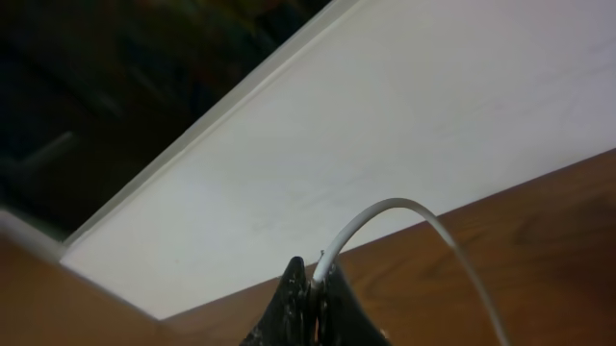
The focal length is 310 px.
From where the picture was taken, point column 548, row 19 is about 34.4 centimetres away.
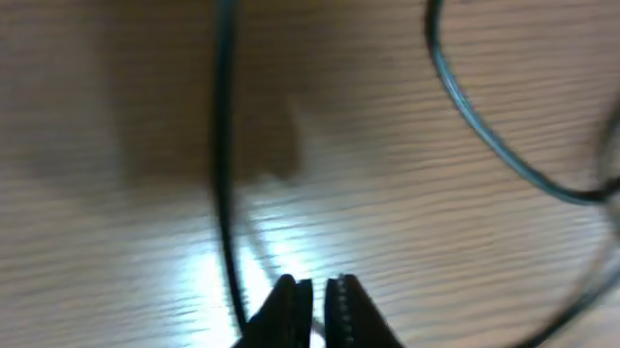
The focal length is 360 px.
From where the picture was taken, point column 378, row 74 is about 12.7 centimetres away.
